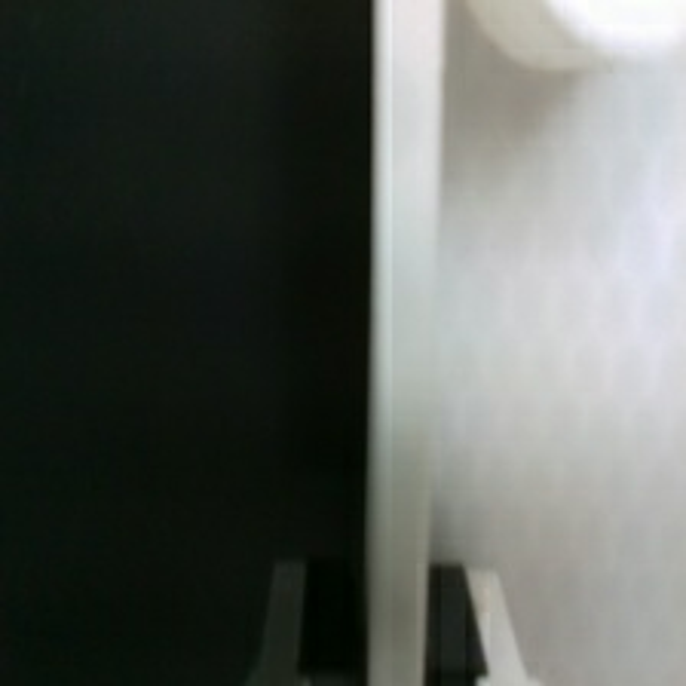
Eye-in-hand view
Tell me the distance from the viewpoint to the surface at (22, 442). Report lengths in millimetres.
roughly 109 millimetres

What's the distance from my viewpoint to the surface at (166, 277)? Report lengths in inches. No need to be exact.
roughly 4 inches

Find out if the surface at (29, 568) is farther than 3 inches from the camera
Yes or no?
yes

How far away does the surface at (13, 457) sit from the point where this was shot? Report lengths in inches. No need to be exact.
roughly 4 inches

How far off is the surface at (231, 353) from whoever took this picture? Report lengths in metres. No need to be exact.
roughly 0.10 metres

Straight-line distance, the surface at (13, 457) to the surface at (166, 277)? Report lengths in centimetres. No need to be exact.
roughly 4 centimetres

